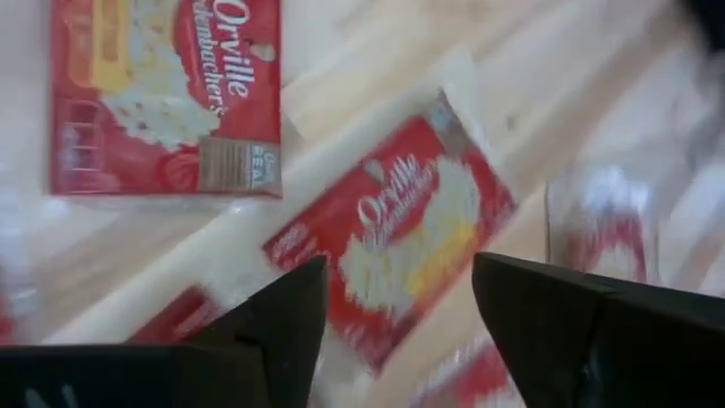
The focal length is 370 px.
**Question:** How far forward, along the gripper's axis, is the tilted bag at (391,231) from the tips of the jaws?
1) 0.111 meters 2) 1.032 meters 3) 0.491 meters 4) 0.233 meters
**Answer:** 1) 0.111 meters

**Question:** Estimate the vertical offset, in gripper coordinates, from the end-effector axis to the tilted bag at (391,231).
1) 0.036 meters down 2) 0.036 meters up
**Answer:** 1) 0.036 meters down

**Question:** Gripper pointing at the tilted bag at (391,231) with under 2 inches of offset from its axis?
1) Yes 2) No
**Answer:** 1) Yes

